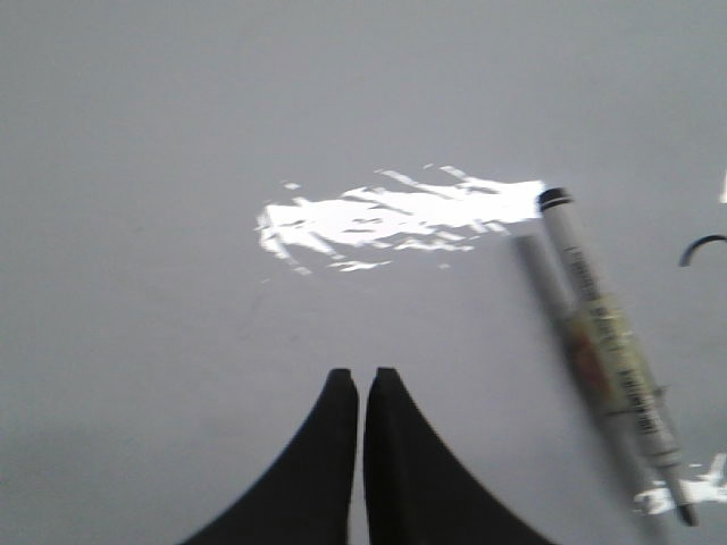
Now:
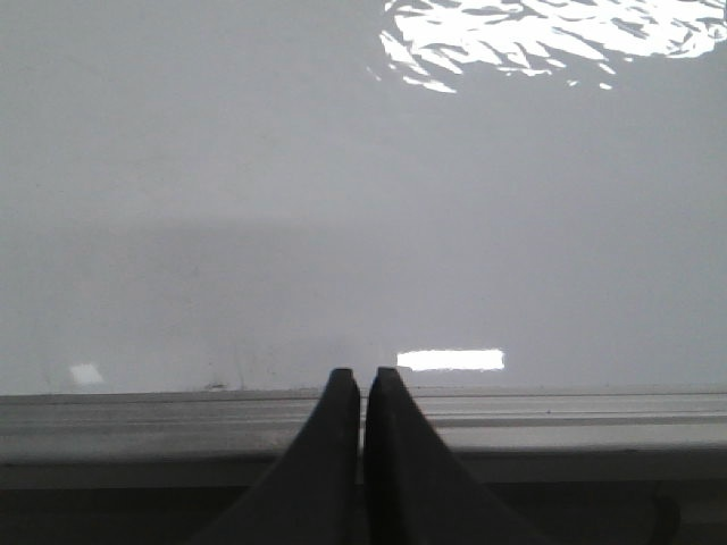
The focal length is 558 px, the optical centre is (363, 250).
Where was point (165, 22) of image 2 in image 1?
[19, 360]
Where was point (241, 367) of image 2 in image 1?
out of view
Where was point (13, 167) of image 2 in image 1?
out of view
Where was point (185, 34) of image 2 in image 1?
[39, 369]
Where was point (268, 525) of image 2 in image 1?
on the gripper
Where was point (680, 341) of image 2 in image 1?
out of view
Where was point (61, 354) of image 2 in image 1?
out of view
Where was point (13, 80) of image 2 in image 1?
out of view
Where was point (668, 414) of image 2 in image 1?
out of view
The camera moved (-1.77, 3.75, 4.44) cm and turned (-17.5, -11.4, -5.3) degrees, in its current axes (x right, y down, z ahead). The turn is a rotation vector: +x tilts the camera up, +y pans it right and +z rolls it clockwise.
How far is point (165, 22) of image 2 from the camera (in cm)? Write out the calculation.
Same point in image 1: (19, 360)
Lens distortion: small
With the camera's turn undone = (19, 360) rotated by (17.5, 11.4, 5.3) degrees = (158, 161)
Disparity in y = 161 - 22 = 139 px
Pixels from centre = 161 - 250 = -89 px
Depth = (focal length * move down - pixels from centre * move ahead) / disparity = (558 * 3.75 - (-89) * 4.44) / 139 = (2092.5 - (-395.16)) / 139 = 2487.66 / 139 = 17.9 cm
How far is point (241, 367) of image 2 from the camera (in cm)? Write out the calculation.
Same point in image 1: out of view, so can't triangulate
Depth ≈ 17.3 cm
